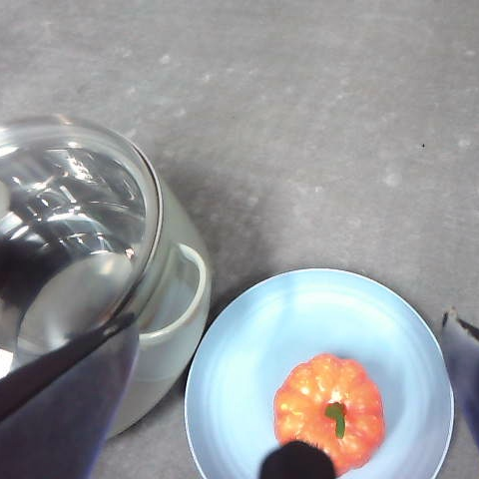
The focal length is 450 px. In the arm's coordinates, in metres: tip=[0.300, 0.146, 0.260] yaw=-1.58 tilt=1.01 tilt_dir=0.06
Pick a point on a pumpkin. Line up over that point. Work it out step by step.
Pumpkin: pixel (327, 411)
Where the gripper would land: (318, 454)
Error right in the image ≈ 0.007 m
Error up in the image ≈ 0.024 m
Image right, in the arm's axes = (cos(yaw), sin(yaw)) = (cos(-1.58), sin(-1.58)) = (-0.009, -1.000)
Image up, in the arm's axes = (-sin(yaw), cos(yaw)) = (1.000, -0.009)
Move = error right × image right + error up × image up = 0.007 × (-0.009, -1.000) + 0.024 × (1.000, -0.009) = (0.024, -0.007) m
Goal = tip + move = (0.300, 0.146) + (0.024, -0.007) = (0.324, 0.139) m
Length of the move = √(0.024² + (-0.007)²) = 0.025 m
Lined up to begin with (within 0.02 m)? 0.025 ≥ 0.02, so no
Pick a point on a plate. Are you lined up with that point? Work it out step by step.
Plate: pixel (252, 369)
Where the gripper would land: (318, 454)
Error right in the image ≈ -0.054 m
Error up in the image ≈ 0.073 m
Image right, in the arm's axes = (cos(yaw), sin(yaw)) = (cos(-1.58), sin(-1.58)) = (-0.009, -1.000)
Image up, in the arm's axes = (-sin(yaw), cos(yaw)) = (1.000, -0.009)
Move = error right × image right + error up × image up = -0.054 × (-0.009, -1.000) + 0.073 × (1.000, -0.009) = (0.073, 0.053) m
Goal = tip + move = (0.300, 0.146) + (0.073, 0.053) = (0.373, 0.199) m
Length of the move = √(0.073² + 0.053²) = 0.090 m
Lined up (within 0.02 m)? 0.090 ≥ 0.02, so no
